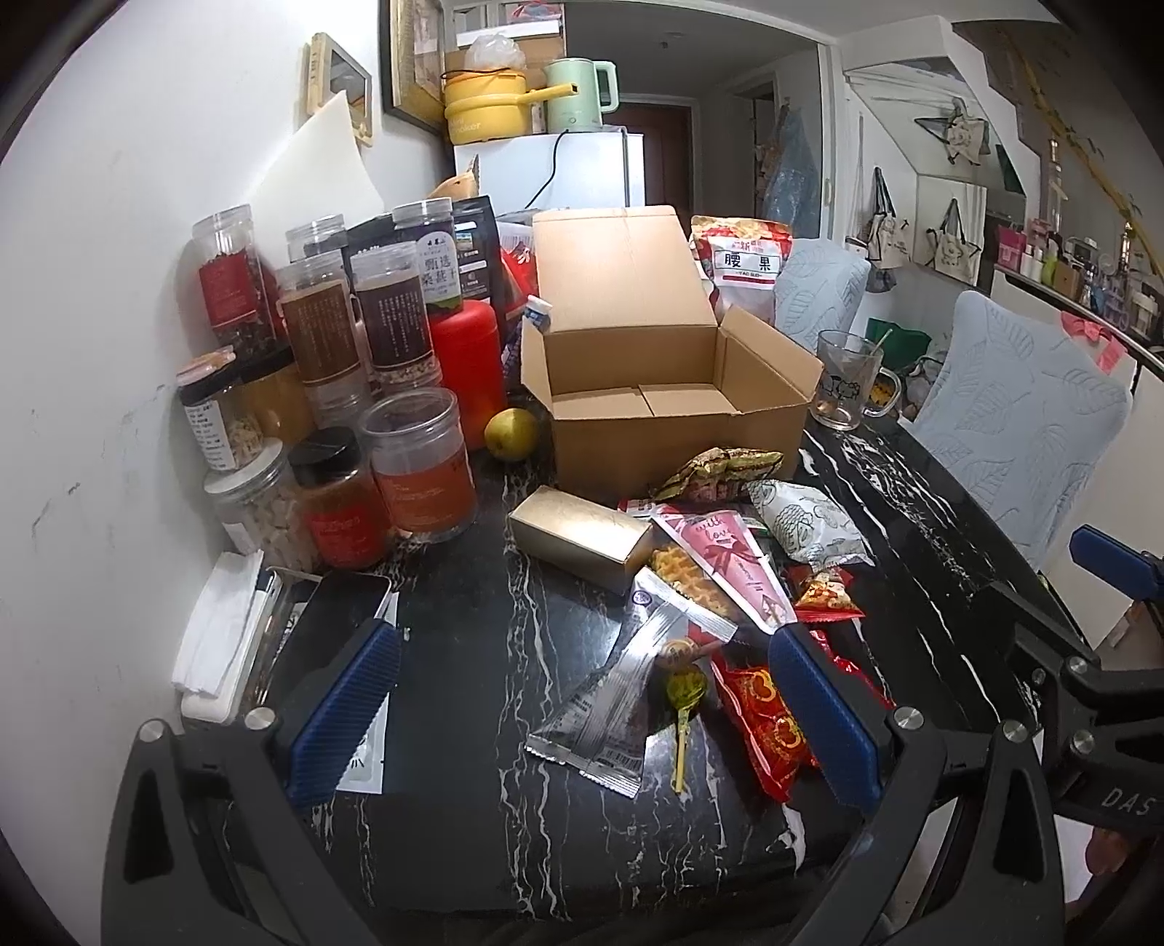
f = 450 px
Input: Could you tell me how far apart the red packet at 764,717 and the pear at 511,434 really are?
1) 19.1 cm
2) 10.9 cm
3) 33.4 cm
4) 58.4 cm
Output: 3
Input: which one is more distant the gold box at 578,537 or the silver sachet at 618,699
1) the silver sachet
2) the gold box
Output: 2
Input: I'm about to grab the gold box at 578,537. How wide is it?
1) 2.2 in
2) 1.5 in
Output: 1
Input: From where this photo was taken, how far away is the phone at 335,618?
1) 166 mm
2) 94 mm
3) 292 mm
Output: 3
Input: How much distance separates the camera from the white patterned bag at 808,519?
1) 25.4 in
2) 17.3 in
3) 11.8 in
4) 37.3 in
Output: 3
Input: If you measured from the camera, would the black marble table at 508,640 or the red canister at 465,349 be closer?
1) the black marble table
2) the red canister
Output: 1
